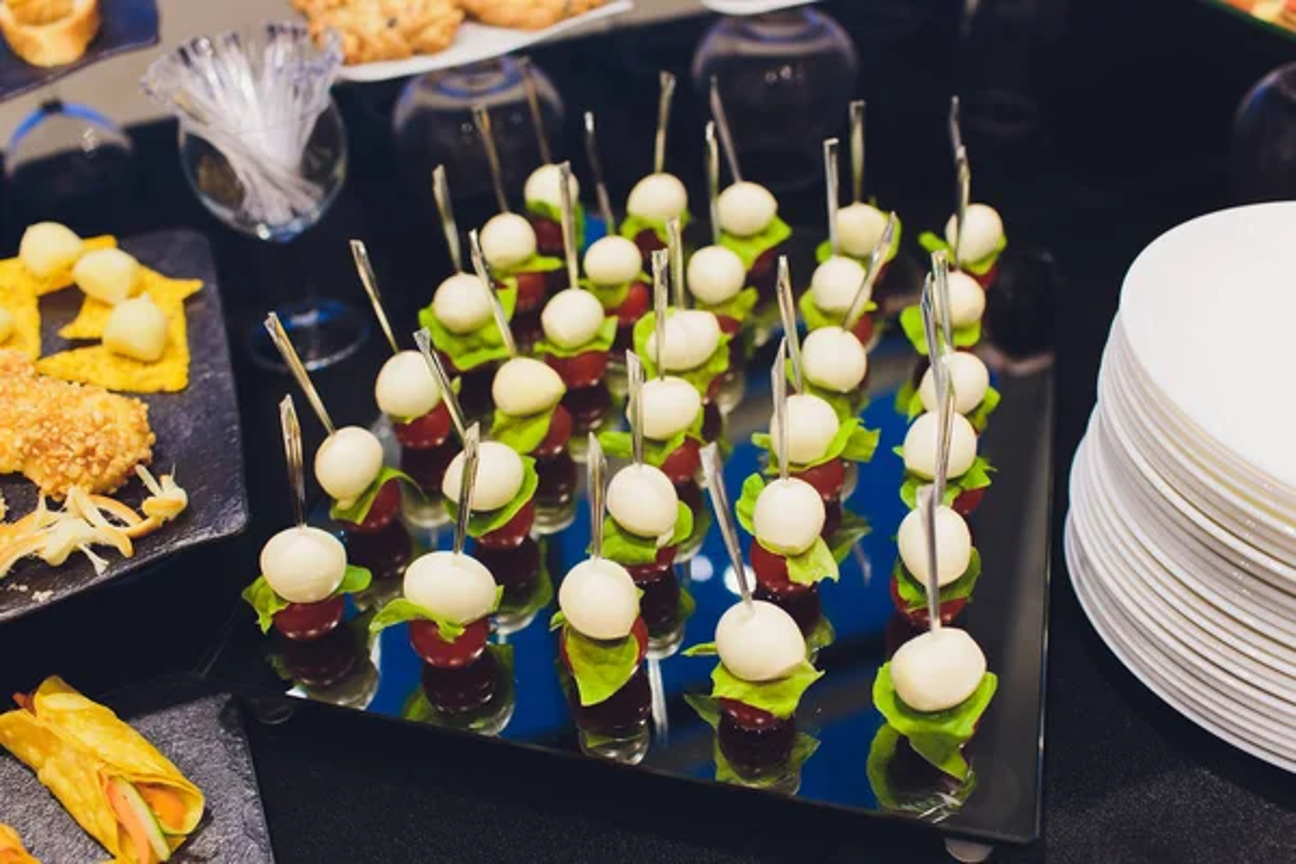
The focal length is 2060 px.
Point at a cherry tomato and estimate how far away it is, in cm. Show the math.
Pixel: (448, 649)
Edge pixels: (411, 644), (484, 642)
Span in pixels = √((484 − 411)² + (644 − 642)²) = 73 px
Physical span ≈ 2.5 cm
Distance from the camera = focal length × physical span ÷ span in pixels = 2060 × 2.5 ÷ 73 = 70.5 cm
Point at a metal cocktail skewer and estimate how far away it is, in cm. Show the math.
Pixel: (724, 517)
Edge pixels: (707, 446), (750, 608)
Span in pixels = √((750 − 707)² + (608 − 446)²) = 168 px
Physical span ≈ 5.3 cm
Distance from the camera = focal length × physical span ÷ span in pixels = 2060 × 5.3 ÷ 168 = 65.0 cm
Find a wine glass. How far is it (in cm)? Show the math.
Pixel: (264, 158)
Edge pixels: (230, 33), (325, 366)
Span in pixels = √((325 − 230)² + (366 − 33)²) = 346 px
Physical span ≈ 15.0 cm
Distance from the camera = focal length × physical span ÷ span in pixels = 2060 × 15.0 ÷ 346 = 89.3 cm
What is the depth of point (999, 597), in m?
0.73
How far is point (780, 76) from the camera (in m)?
1.01
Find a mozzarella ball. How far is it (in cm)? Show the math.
Pixel: (938, 670)
Edge pixels: (897, 687), (979, 651)
Span in pixels = √((979 − 897)² + (687 − 651)²) = 90 px
Physical span ≈ 2.9 cm
Distance from the camera = focal length × physical span ÷ span in pixels = 2060 × 2.9 ÷ 90 = 66.4 cm
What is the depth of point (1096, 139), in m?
1.02
